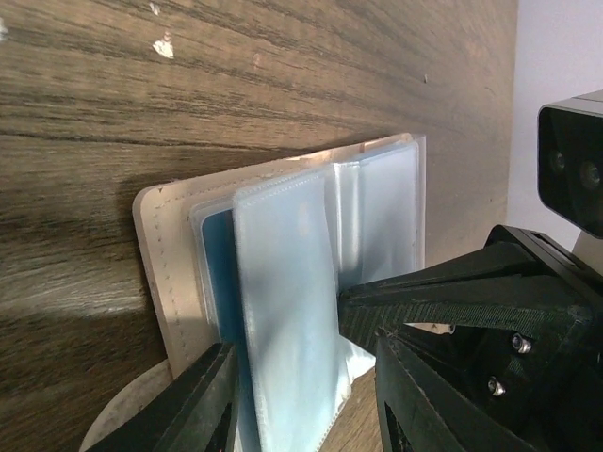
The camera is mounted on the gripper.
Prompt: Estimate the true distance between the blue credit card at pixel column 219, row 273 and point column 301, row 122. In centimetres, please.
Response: Approximately 6.3 cm

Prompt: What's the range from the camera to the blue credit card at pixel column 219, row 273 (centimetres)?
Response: Approximately 9.2 cm

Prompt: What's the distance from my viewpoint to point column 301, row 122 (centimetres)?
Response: Approximately 12.8 cm

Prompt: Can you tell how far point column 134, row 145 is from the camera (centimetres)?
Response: Approximately 7.9 cm

